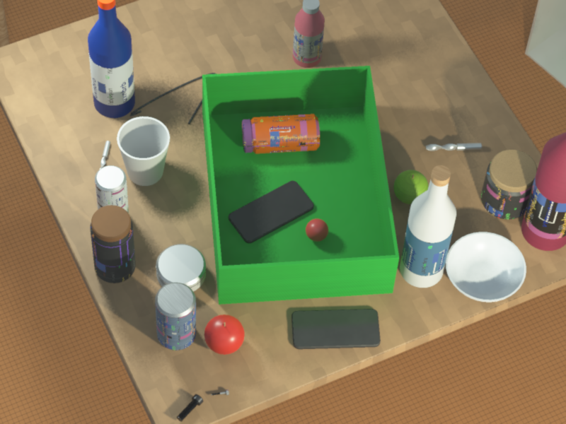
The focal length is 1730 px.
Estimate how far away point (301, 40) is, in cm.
317.1
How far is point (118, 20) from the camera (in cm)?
298.3
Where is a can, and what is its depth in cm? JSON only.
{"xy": [111, 187], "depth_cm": 291.8}
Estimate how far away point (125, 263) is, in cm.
292.5
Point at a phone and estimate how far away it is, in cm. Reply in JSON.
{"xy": [335, 328], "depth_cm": 293.2}
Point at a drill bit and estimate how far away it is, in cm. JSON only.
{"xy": [454, 147], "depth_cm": 314.0}
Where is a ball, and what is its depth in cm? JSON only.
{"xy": [317, 230], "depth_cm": 299.9}
